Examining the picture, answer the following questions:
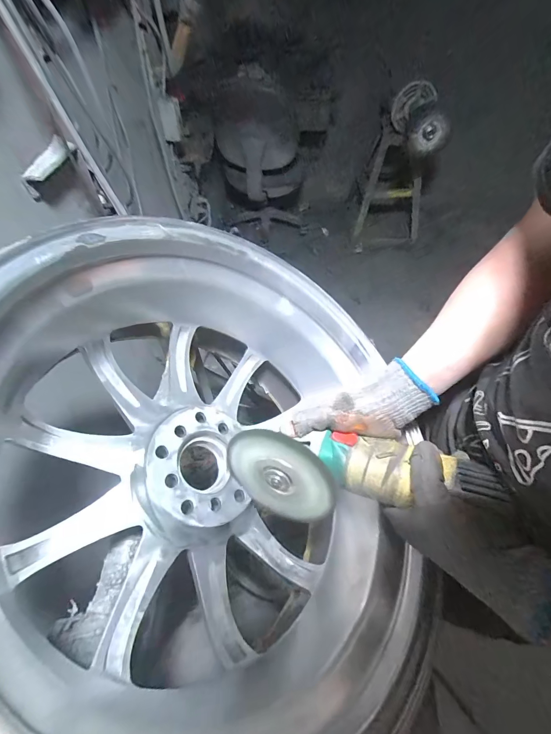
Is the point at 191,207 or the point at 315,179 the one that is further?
the point at 315,179

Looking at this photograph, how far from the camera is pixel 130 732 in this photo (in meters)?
0.211

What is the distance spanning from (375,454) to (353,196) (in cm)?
192.3

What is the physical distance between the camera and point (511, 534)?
0.909 feet

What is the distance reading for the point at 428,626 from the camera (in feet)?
1.000

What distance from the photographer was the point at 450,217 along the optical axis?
1926 mm

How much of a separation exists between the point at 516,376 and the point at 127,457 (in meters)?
0.404

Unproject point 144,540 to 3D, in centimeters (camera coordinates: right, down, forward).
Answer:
(-14.3, 18.9, 35.8)

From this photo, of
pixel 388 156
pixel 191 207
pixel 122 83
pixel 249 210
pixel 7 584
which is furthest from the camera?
pixel 249 210

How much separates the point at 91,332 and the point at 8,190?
0.278m

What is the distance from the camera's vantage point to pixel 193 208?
49.30 inches

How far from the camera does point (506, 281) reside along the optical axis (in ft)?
1.069

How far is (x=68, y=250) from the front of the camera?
10.96 inches

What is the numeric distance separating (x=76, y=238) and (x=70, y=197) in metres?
0.393

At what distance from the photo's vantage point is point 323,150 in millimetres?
1621

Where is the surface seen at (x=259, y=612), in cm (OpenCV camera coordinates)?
(-3.3, 51.3, 68.7)

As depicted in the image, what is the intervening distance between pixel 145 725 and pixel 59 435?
0.851ft

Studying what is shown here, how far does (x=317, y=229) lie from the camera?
1.825m

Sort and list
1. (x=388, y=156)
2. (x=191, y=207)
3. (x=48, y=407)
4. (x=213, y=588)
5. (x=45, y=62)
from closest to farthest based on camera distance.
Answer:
(x=213, y=588)
(x=45, y=62)
(x=48, y=407)
(x=191, y=207)
(x=388, y=156)

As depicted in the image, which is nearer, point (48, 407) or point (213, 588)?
point (213, 588)

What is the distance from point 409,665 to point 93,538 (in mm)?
314

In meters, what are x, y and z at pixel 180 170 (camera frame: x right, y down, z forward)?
(-0.316, -0.656, 1.098)

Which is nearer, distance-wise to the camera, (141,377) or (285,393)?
(285,393)
